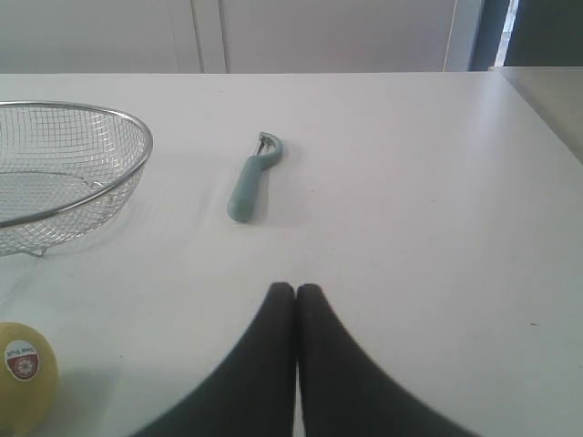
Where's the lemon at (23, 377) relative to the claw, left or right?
Left.
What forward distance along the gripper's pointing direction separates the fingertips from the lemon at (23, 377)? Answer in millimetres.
90 millimetres.
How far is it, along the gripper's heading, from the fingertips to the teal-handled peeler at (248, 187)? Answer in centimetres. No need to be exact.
31 centimetres.
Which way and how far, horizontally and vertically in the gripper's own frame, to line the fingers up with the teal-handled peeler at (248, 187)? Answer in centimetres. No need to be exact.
4 centimetres to the left; 7 centimetres down.
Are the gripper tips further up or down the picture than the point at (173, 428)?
Up.
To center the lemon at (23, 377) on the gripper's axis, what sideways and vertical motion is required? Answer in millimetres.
140 millimetres to the left; 97 millimetres down.
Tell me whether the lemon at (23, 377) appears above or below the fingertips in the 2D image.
Below.
